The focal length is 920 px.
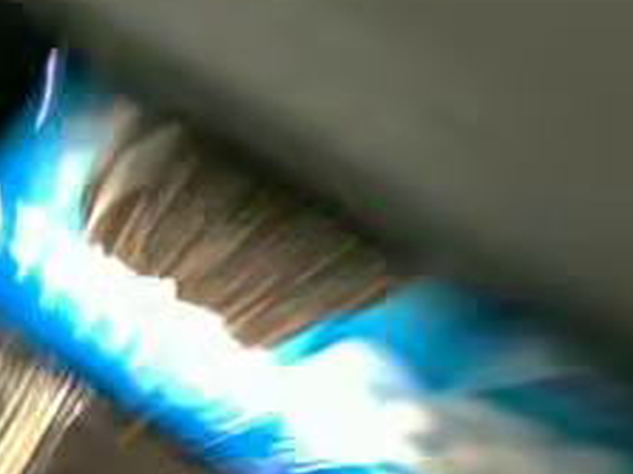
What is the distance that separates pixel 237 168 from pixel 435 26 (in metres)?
0.06

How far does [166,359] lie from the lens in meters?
0.13

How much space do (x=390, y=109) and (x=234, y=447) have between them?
73 mm

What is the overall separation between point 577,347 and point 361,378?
3.0cm

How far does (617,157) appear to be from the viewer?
0.554 ft

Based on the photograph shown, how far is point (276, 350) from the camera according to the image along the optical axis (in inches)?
4.93

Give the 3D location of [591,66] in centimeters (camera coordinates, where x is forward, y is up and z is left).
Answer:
(17.0, 2.9, -4.7)

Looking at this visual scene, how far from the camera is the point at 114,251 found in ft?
0.42

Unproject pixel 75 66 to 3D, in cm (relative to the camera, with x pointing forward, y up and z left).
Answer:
(13.4, 2.5, 3.5)

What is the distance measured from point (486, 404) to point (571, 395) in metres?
0.01

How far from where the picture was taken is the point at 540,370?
0.416ft

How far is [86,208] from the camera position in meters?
0.13

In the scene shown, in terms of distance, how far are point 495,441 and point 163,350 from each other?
0.05 m

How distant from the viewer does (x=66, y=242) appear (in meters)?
0.13

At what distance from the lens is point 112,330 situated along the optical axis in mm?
129

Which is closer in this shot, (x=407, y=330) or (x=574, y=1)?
(x=407, y=330)

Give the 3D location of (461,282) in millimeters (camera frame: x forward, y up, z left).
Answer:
(131, -7, -19)

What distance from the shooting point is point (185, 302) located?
0.416 ft

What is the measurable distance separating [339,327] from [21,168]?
51 mm
